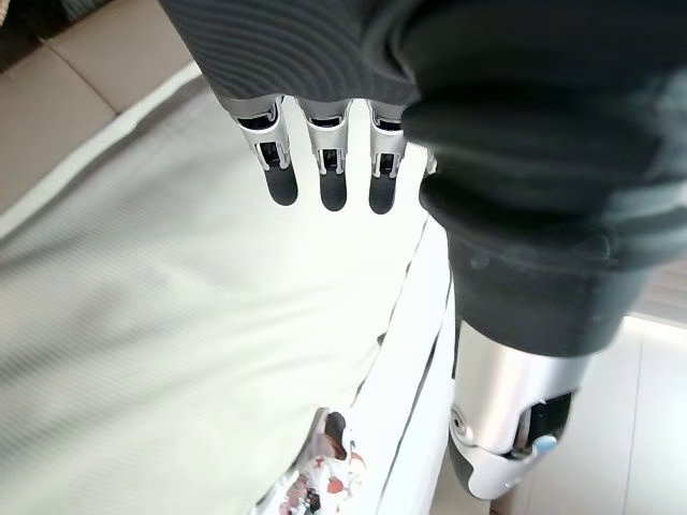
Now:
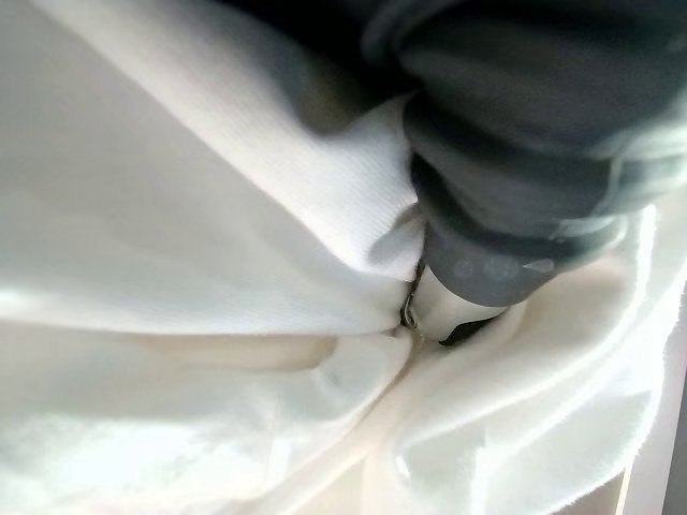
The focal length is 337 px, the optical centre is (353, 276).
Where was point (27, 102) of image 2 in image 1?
out of view
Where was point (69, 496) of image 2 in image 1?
out of view
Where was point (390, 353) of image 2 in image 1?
out of view
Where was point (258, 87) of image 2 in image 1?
out of view
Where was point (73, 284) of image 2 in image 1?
out of view
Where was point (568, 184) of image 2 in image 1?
moved
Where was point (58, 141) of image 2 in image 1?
out of view
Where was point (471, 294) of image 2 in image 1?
moved
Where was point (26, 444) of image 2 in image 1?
out of view
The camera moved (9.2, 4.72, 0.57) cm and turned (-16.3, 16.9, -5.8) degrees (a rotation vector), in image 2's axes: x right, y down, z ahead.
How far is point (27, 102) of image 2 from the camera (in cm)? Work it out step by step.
In image 1: out of view, so can't triangulate
Depth by eye ~ 6.1 cm
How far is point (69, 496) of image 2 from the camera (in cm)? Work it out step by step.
In image 1: out of view, so can't triangulate
Depth by eye ~ 7.4 cm
